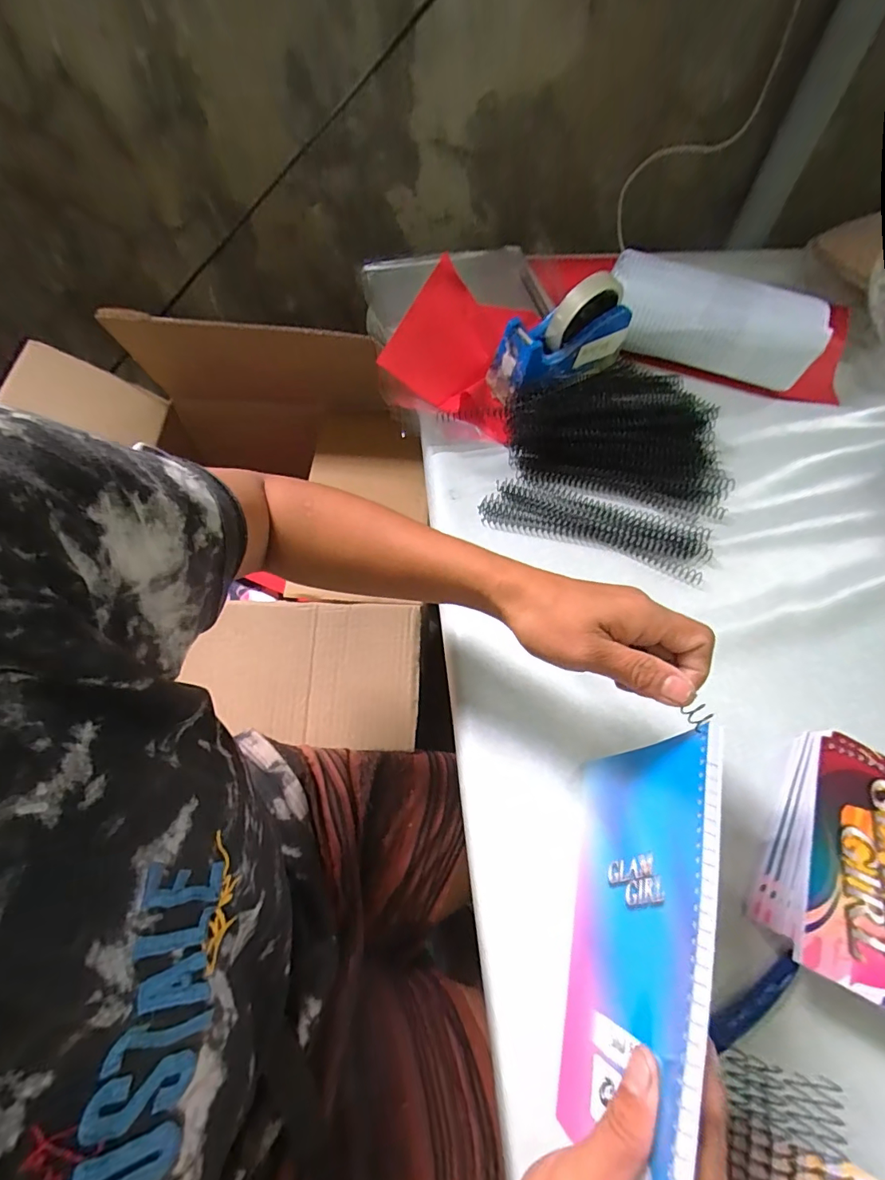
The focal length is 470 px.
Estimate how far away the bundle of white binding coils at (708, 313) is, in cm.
56.6
